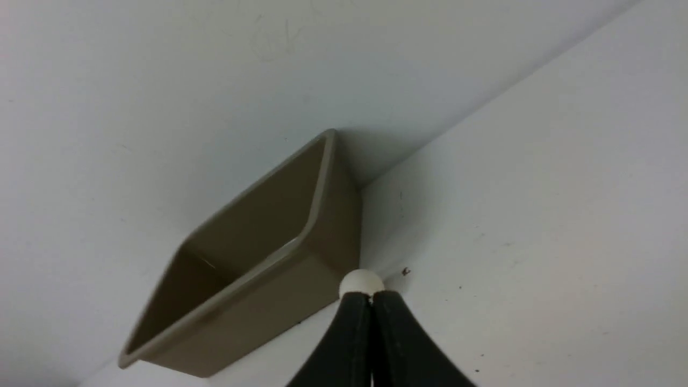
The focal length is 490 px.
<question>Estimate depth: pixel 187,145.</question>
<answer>Pixel 187,145 sits 626 mm from the camera.</answer>
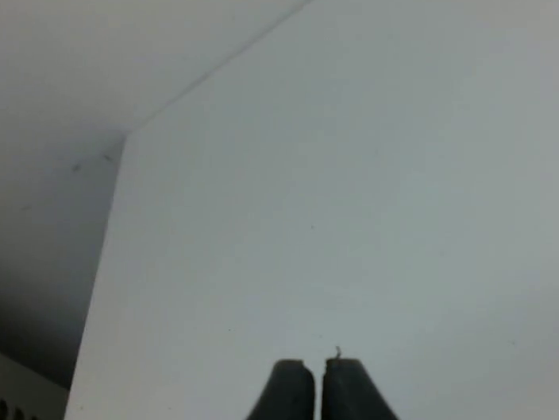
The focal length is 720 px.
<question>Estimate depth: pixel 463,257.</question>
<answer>Pixel 463,257 sits 304 mm from the camera.</answer>
